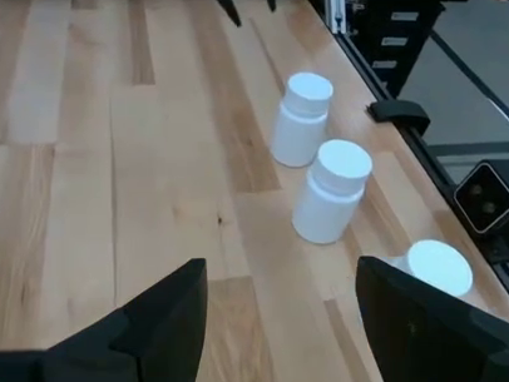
Operator: How far does the arm still need to advance before the fingertips are even with the bottle cap at [342, 163]? A rough figure will do.
Robot: 155 millimeters
Operator: Give the horizontal offset in the image from the fingertips to the bottle cap at [342, 163]. A rough figure will do.
Robot: 48 millimeters right
